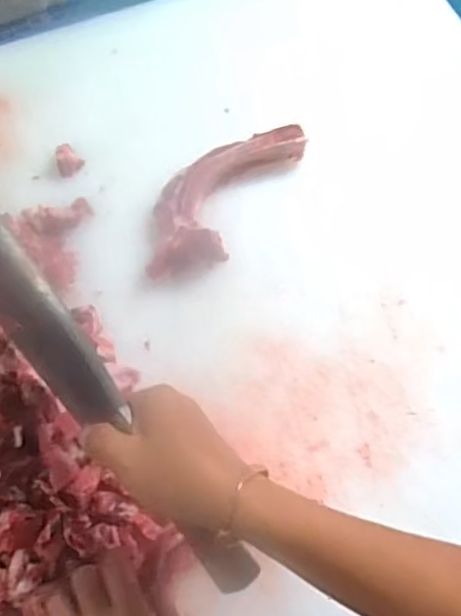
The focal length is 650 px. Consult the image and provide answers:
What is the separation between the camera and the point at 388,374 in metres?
0.63

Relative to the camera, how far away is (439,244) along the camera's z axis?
2.246ft

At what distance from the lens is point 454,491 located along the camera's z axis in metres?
0.58

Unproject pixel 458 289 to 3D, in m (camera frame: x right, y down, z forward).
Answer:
(0.231, -0.019, 0.663)

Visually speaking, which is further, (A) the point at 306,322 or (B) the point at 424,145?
(B) the point at 424,145

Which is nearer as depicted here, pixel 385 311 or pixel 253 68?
pixel 385 311

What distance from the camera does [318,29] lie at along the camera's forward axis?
30.41 inches

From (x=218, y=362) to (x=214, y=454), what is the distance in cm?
20.1

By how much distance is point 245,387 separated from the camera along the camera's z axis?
613 millimetres

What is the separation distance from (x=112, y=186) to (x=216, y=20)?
0.839 feet

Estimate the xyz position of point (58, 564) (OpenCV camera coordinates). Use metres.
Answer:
(-0.142, 0.213, 0.525)

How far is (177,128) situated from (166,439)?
440mm

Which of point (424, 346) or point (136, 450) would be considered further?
point (424, 346)

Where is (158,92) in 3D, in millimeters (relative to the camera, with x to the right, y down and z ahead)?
(-85, -252, 771)

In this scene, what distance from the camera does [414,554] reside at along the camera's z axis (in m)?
0.39

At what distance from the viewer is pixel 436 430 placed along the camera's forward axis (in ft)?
1.99

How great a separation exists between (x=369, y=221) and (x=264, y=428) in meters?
0.25

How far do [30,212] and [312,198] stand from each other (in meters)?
0.30

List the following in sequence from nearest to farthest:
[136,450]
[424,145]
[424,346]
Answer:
1. [136,450]
2. [424,346]
3. [424,145]

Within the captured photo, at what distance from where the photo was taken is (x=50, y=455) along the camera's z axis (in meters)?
0.55

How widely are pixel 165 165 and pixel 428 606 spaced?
530 millimetres

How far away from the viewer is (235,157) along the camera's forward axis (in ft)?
2.26

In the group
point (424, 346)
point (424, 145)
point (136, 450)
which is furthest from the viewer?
point (424, 145)
